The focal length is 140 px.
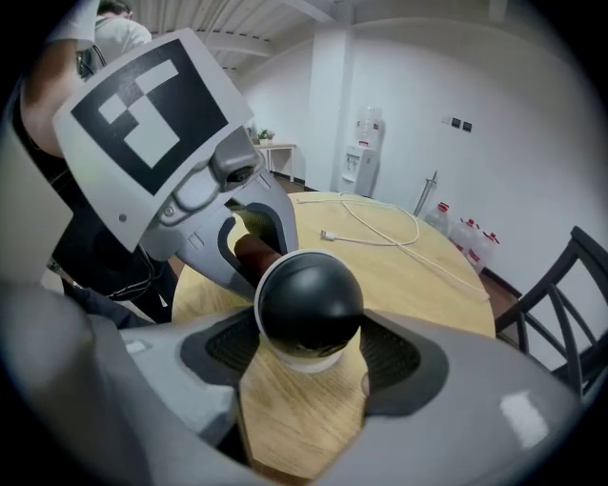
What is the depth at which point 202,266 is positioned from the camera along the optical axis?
3.55 inches

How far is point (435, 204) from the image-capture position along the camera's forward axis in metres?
1.15

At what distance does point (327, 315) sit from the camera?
0.223 feet

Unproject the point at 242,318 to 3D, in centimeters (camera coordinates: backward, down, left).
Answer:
(-7.0, 4.1, 3.3)

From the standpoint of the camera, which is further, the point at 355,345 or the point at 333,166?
the point at 333,166

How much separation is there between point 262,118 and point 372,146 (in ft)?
8.24

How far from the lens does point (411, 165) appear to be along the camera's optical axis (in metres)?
1.17

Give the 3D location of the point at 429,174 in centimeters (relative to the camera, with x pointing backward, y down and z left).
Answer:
(-108.0, -68.5, -125.7)

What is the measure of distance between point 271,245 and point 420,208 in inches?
70.29

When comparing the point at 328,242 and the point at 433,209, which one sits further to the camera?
the point at 433,209

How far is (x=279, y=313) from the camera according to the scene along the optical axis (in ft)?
0.23

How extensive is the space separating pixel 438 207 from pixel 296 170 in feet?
7.45

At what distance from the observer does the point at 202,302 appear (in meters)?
0.17

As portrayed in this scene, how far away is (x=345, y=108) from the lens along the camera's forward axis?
1.24m

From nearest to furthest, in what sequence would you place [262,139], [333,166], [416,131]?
[416,131] → [333,166] → [262,139]

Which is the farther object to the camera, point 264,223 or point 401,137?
point 401,137

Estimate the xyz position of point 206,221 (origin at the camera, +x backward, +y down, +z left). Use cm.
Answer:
(-8.6, -1.4, 6.6)

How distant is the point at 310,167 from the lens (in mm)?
1955

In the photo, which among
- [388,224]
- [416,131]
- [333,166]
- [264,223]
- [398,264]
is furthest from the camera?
[333,166]

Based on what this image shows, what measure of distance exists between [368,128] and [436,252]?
149.7 centimetres

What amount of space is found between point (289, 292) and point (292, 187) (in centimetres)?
265.9

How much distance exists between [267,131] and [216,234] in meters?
2.83

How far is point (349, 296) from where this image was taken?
0.07m
